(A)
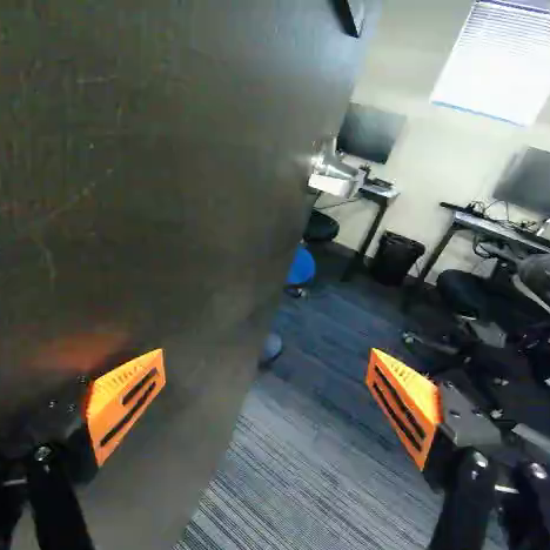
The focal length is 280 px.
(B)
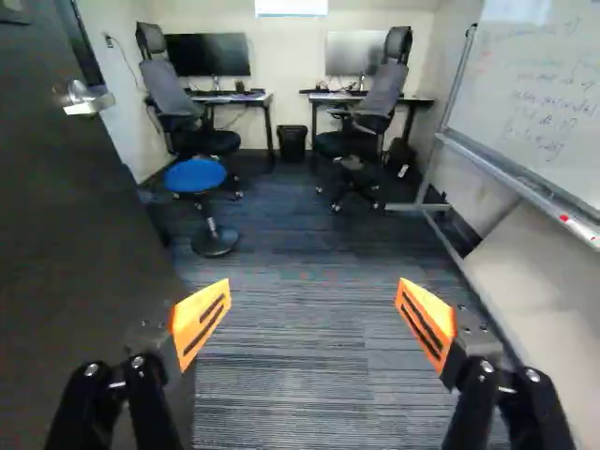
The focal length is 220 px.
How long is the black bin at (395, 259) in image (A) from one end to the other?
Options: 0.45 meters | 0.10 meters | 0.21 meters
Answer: 0.45 meters
